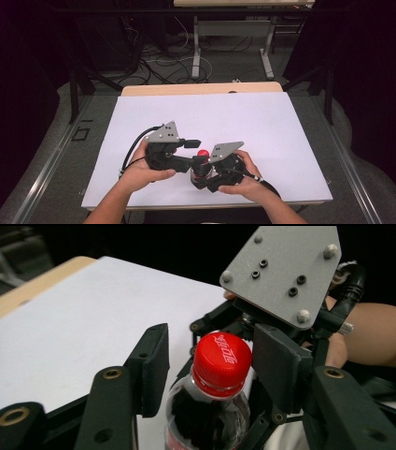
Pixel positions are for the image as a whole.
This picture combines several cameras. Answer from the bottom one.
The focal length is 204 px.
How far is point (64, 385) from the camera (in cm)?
31.6
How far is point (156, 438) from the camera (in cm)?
28.0
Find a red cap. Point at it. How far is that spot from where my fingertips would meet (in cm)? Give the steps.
Where the fingertips would meet: pixel (215, 341), depth ≈ 11.2 cm
Red cap: pixel (221, 361), depth ≈ 10.3 cm
Forward = object depth − fingertip depth = 10.3 − 11.2 = -0.9 cm
Right of the fingertips ≈ 0.2 cm
Down from the fingertips ≈ 1.0 cm
Straight-line distance = √(forward² + right² + down²) = √((-0.9)² + 0.2² + 1.0²) = 1.4 cm
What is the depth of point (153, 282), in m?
0.535
